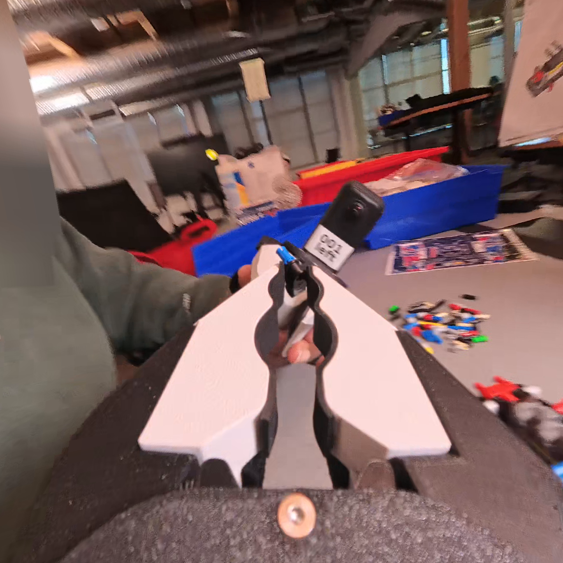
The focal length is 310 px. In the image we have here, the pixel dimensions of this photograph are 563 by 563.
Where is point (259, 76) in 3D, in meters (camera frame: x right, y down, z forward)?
(-0.197, -2.019, 3.242)

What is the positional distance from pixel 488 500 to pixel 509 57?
259.86 inches

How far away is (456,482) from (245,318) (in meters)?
0.07

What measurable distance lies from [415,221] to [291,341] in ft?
1.71

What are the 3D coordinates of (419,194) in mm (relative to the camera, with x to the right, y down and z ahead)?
(268, -164, 596)

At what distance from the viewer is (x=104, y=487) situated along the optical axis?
0.186 ft

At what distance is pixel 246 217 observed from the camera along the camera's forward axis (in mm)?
1152

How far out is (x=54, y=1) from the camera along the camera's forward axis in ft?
9.64

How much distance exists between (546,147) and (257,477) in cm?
257.5

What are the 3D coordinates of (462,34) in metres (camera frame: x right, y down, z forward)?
(2.133, -2.851, 3.674)

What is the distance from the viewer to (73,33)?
4217 mm

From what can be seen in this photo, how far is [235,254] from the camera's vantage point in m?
0.68

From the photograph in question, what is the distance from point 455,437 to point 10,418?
10.55 inches

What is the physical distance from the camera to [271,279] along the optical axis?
120 mm

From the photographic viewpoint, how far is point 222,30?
15.627 feet

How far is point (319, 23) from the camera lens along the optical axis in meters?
4.98

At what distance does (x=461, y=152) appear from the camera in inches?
122.83
